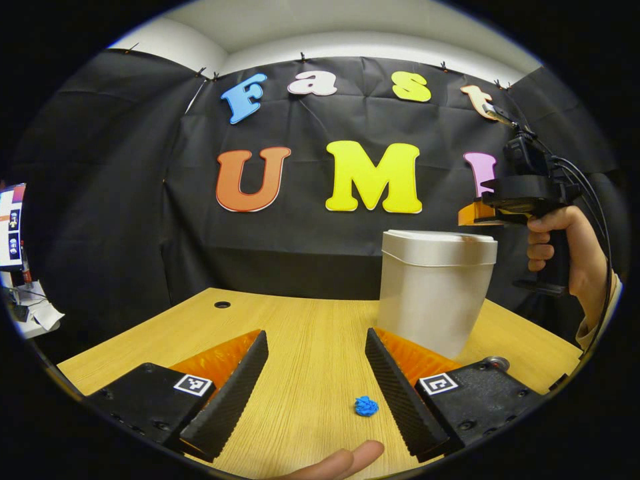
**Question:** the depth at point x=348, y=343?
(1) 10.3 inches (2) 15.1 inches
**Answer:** 2

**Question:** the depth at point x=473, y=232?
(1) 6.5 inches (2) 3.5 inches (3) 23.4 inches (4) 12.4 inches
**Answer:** 3

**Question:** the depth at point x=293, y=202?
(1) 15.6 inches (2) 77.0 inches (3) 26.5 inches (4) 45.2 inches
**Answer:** 3

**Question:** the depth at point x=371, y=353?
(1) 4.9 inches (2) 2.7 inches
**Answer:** 1

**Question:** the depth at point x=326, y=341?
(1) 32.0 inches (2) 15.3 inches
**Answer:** 2

